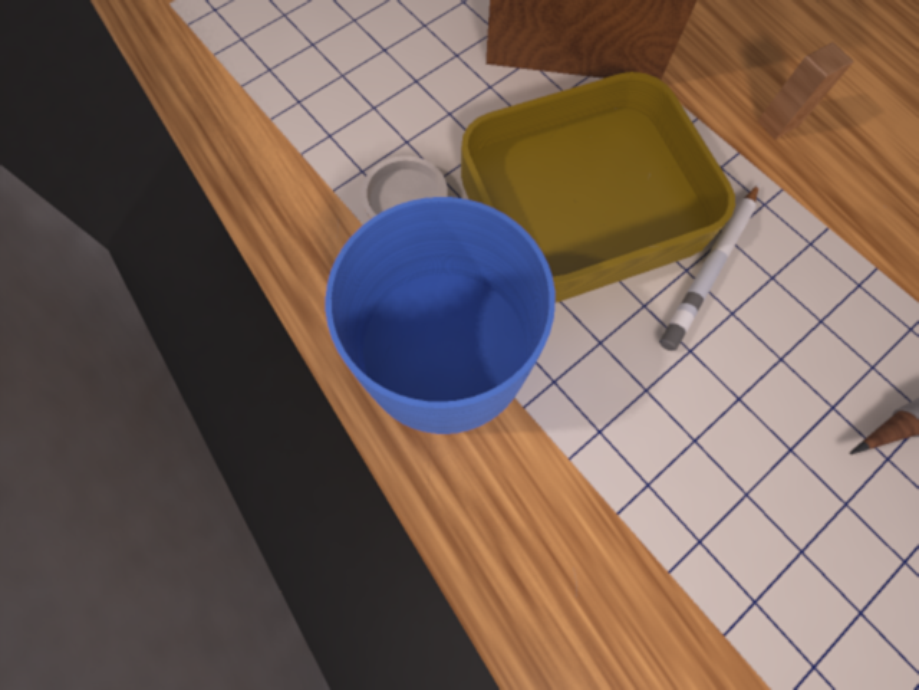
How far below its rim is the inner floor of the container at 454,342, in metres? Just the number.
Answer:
0.07
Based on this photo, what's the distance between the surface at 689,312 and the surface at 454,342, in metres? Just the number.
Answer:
0.13
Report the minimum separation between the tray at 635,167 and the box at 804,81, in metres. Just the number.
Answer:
0.06
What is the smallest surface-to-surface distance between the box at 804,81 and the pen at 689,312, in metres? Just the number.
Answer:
0.04
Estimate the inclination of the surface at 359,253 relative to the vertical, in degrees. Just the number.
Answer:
1
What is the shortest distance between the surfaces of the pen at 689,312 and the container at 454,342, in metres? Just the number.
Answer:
0.07
